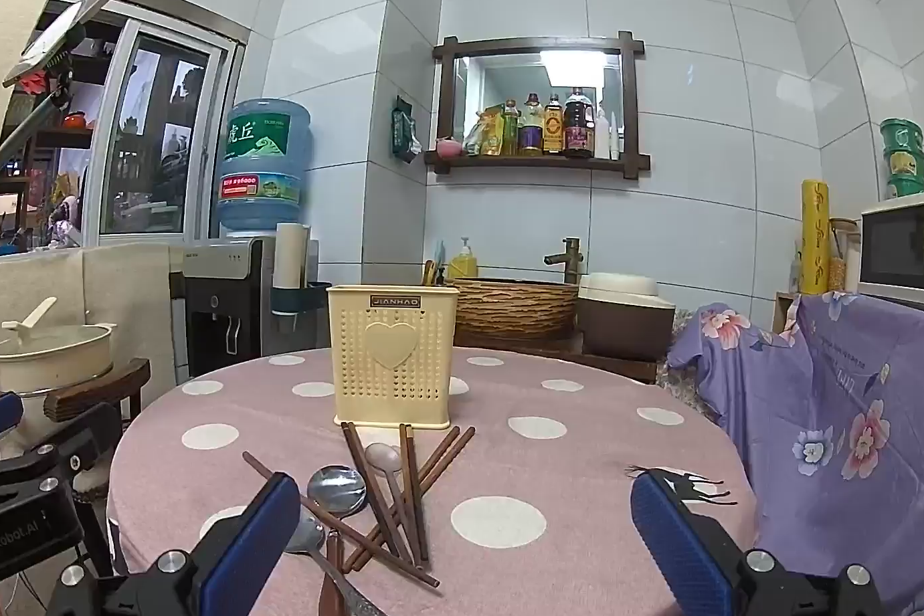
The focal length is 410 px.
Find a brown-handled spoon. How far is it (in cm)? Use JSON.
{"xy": [333, 607], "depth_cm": 18.2}
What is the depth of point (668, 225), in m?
1.193
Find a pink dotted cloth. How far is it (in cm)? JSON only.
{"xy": [563, 600], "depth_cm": 20.7}
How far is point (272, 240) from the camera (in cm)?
95.8
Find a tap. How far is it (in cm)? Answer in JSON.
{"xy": [571, 259], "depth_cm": 123.4}
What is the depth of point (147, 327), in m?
0.918
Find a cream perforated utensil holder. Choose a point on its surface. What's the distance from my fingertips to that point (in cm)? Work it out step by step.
Where the fingertips would meet: at (467, 470), depth ≈ 12.9 cm
Cream perforated utensil holder: at (394, 364), depth ≈ 44.2 cm
Forward = object depth − fingertip depth = 44.2 − 12.9 = 31.3 cm
Right of the fingertips ≈ -7.7 cm
Down from the fingertips ≈ -2.9 cm
Distance = √(forward² + right² + down²) = √(31.3² + (-7.7)² + (-2.9)²) = 32.4 cm
